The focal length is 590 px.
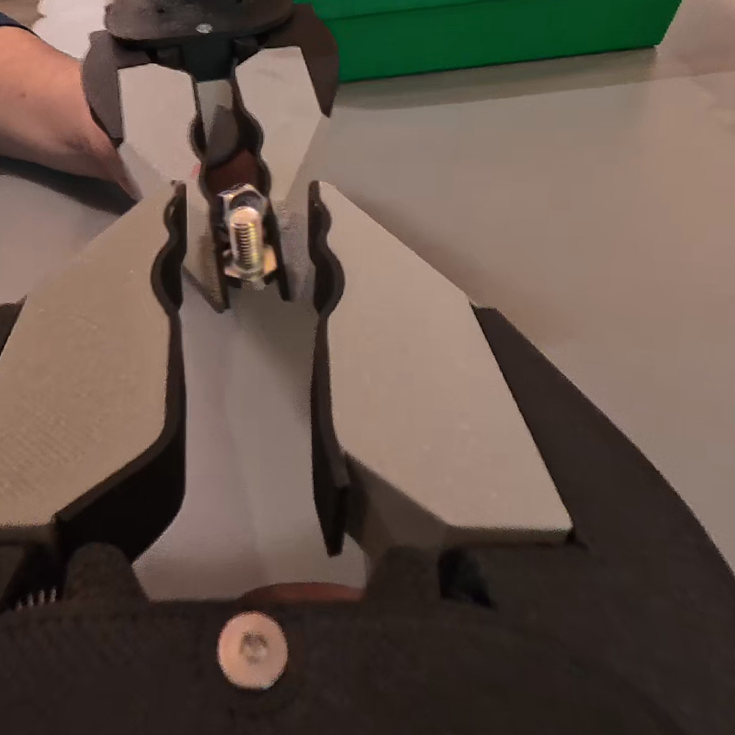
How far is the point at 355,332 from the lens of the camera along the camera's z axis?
9.1cm

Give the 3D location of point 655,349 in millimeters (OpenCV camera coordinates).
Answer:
(117, -13, 282)

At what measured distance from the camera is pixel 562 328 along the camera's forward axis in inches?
11.23

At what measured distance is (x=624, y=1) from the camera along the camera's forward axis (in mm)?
392

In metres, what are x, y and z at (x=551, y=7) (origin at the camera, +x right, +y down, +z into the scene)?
(0.121, -0.242, 0.384)

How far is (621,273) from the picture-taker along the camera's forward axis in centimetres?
30.6

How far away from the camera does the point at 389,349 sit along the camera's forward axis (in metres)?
0.090

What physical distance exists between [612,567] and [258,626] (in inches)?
1.45

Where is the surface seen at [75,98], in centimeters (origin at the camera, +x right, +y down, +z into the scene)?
(-16.2, -14.9, 28.3)

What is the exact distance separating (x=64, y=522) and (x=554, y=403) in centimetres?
6.2

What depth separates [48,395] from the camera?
74 mm

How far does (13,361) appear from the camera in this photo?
0.076 m

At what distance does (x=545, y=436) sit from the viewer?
8.3 cm

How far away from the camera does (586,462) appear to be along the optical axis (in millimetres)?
81
